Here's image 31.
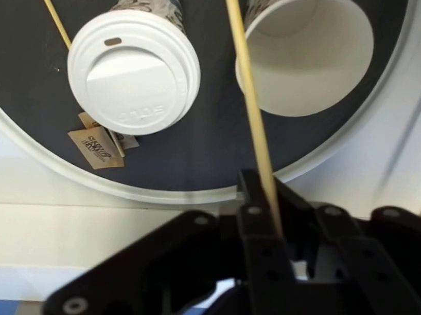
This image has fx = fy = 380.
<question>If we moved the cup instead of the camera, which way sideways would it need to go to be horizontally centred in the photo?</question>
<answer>left</answer>
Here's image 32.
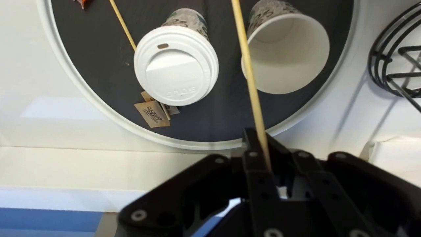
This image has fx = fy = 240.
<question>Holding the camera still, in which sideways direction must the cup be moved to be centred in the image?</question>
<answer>left</answer>
